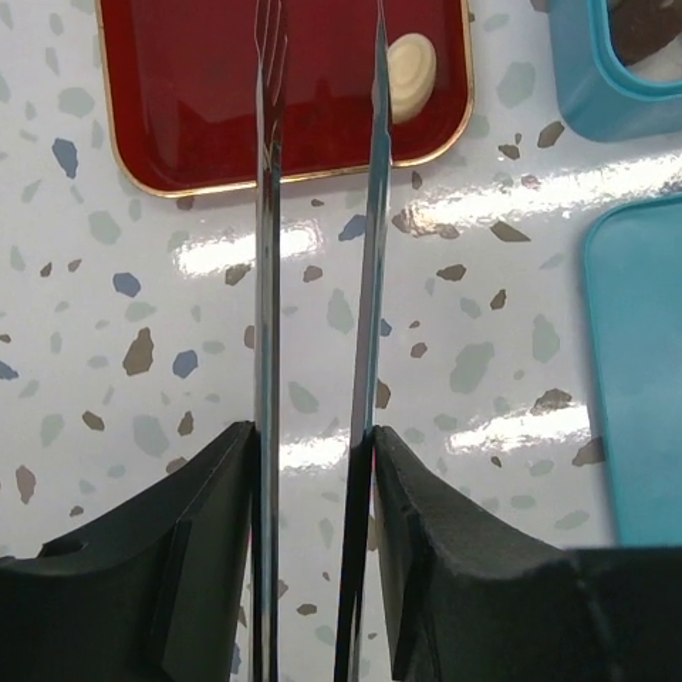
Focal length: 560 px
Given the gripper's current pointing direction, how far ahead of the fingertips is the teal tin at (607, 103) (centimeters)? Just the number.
12.7
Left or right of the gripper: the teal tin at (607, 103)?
right
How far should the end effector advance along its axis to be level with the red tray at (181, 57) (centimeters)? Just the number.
20.6
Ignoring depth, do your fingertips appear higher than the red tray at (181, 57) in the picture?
no
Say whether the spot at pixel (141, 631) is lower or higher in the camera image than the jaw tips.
lower
